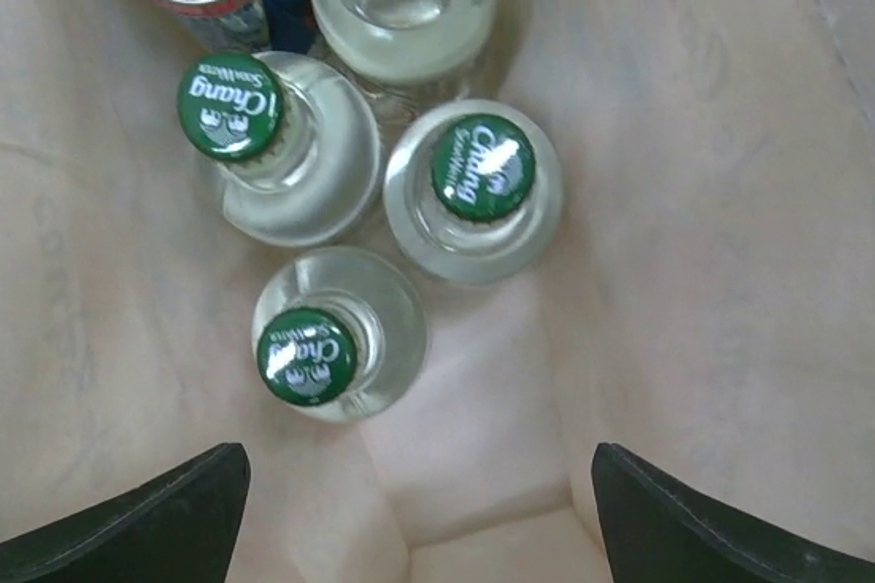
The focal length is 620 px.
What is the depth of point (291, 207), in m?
0.20
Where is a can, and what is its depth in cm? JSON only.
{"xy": [251, 23], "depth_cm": 20.0}
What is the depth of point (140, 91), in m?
0.21
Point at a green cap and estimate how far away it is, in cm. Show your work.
Pixel: (229, 94)
Edges: (231, 53), (231, 161)
Size in the image = 161 − 53 = 108 px
True size ≈ 2.6 cm
Depth = focal length × true size / size in the image = 620 × 2.6 / 108 = 14.9 cm
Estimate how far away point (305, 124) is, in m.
0.17
